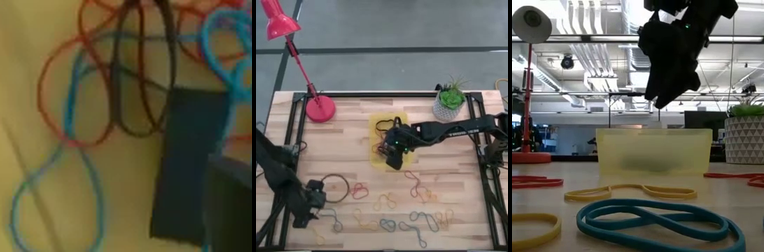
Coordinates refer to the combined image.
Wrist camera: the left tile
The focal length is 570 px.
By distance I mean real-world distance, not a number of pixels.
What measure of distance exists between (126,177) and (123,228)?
0.019 meters

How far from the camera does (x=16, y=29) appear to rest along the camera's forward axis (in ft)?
0.743

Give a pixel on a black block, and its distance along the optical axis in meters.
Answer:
[184, 170], 0.206 meters

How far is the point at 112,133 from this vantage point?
0.733ft

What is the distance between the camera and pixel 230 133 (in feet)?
0.736

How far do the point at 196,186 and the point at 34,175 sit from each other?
62 mm

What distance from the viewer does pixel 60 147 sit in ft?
0.729

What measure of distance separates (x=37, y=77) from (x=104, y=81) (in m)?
0.026

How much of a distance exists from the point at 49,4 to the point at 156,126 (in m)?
0.065

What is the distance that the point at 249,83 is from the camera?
0.741 ft

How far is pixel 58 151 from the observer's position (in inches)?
8.75

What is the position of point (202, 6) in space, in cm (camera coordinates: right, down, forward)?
(2.9, -4.7, 22.9)

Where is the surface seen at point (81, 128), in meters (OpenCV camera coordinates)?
(-0.018, 0.001, 0.223)

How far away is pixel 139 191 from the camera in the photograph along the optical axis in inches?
8.75

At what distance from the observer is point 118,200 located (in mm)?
222
